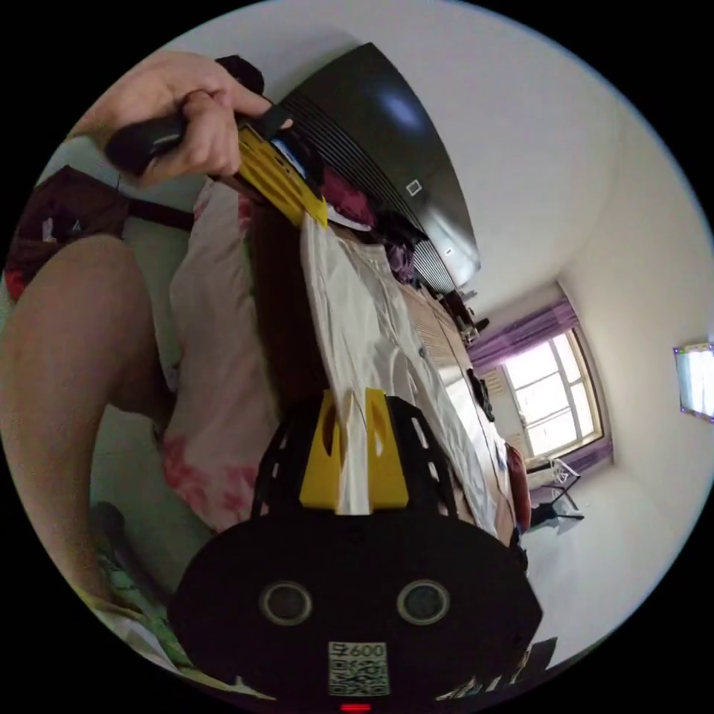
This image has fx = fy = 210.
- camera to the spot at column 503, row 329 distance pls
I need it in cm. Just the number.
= 358
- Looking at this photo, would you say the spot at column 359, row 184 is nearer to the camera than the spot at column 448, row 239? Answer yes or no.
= Yes
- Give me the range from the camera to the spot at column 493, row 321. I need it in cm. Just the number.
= 372
